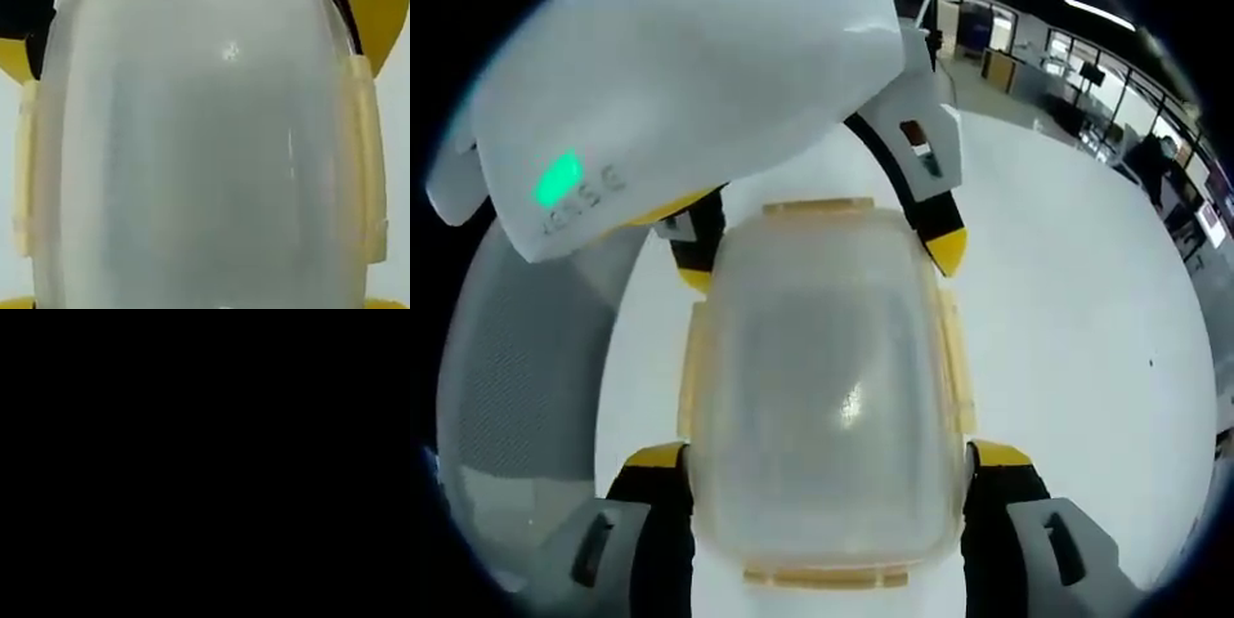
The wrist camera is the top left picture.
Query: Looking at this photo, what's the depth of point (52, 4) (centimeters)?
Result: The depth is 8.3 centimeters.
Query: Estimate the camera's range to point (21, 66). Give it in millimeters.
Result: Estimated at 92 millimeters.
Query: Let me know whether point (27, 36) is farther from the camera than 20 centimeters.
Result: no
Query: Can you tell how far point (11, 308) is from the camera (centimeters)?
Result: Roughly 7.0 centimeters from the viewpoint.
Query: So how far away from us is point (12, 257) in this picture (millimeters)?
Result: About 157 millimeters.
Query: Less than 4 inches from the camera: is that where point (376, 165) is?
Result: yes
